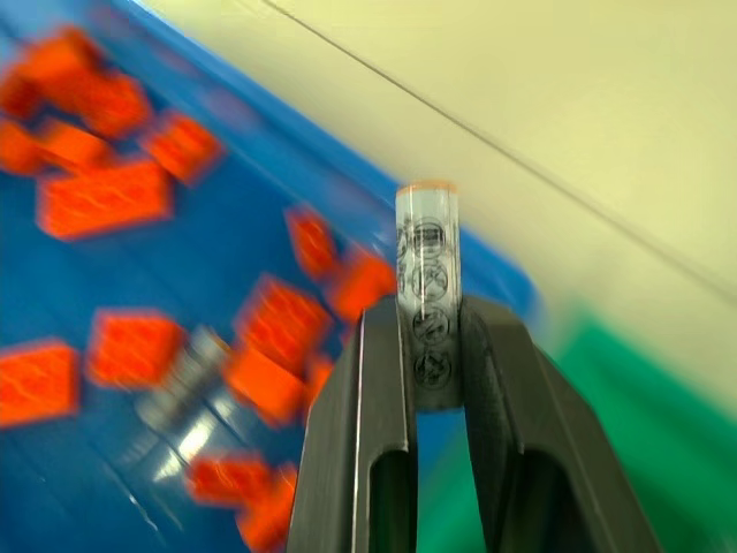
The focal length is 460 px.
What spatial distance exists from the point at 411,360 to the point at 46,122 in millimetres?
272

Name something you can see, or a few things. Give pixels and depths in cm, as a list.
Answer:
- battery (428,288): 9.0 cm

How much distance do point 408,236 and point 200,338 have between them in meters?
0.148

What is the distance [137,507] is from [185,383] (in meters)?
0.054

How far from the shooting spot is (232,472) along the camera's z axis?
7.54 inches

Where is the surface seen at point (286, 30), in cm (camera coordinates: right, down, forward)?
(-5.0, -15.9, 29.3)

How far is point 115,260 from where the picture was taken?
0.748ft

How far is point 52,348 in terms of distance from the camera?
213 mm

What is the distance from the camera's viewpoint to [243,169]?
0.786 feet

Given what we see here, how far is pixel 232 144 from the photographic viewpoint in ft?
0.802

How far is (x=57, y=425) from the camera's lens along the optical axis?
0.665 ft

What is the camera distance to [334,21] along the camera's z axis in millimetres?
296

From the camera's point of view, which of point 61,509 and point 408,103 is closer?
point 61,509

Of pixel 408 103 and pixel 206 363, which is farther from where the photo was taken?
pixel 408 103

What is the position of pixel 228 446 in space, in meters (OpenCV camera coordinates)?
(-0.058, 0.074, 0.195)

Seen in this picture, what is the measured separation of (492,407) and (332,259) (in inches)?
6.16

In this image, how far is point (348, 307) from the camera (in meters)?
0.208
